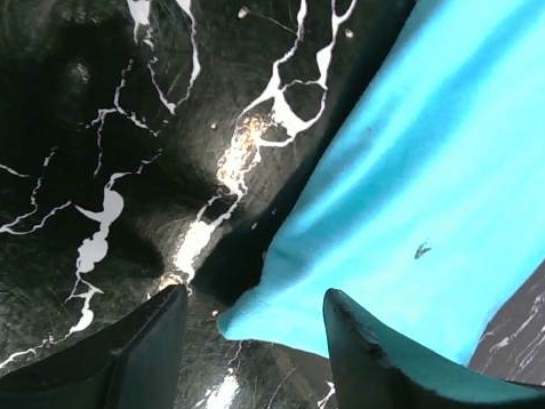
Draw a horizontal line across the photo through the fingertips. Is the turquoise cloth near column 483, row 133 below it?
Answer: no
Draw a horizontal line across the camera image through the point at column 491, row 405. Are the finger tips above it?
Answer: yes
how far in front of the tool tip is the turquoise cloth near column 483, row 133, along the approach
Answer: ~7.9 cm
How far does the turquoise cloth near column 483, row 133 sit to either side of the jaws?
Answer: right 9.8 cm
